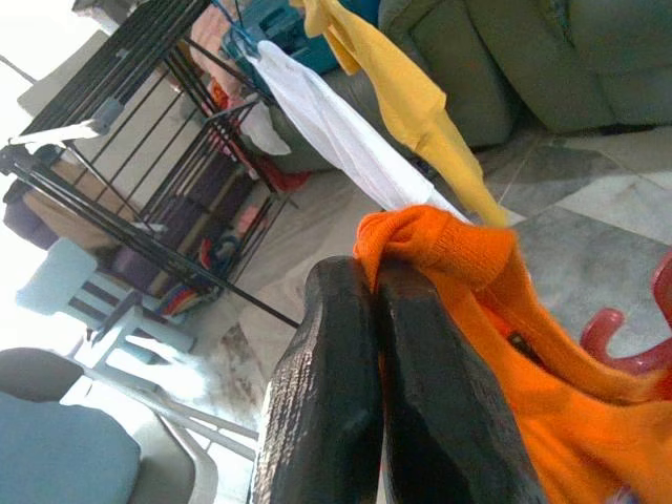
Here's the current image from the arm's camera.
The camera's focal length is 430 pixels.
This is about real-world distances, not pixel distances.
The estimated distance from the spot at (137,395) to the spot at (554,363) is 34 inches.
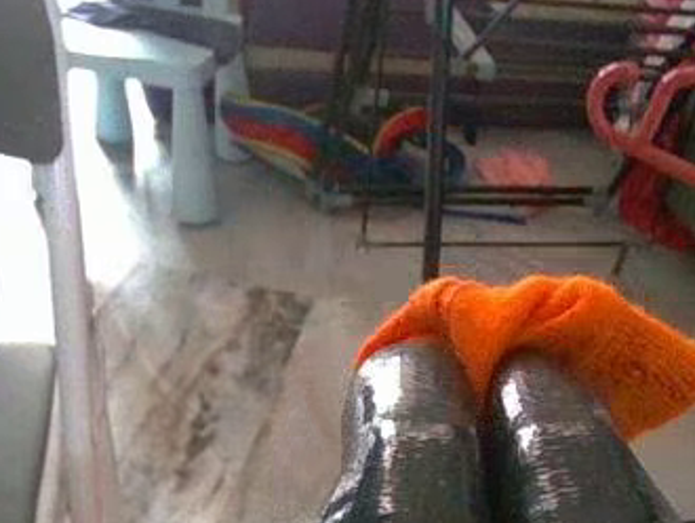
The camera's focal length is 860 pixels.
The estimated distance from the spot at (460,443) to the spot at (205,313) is 47 inches.
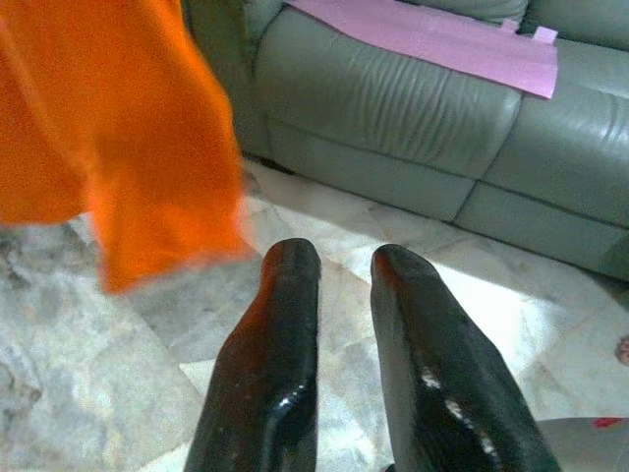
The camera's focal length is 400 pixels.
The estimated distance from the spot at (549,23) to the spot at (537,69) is 12 inches.
